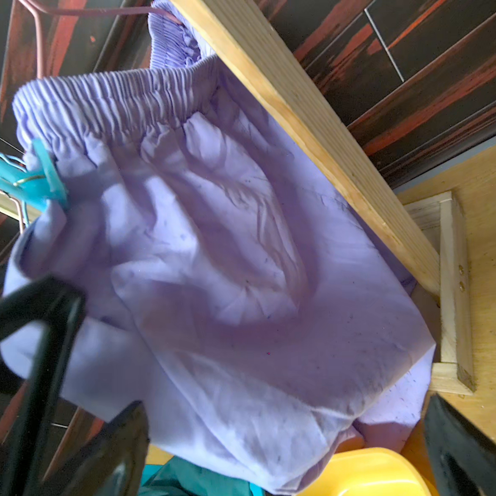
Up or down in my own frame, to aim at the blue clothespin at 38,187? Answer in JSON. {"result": "up"}
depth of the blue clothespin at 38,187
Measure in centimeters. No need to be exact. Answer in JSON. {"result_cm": 15}
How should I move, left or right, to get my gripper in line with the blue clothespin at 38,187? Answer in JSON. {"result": "left"}
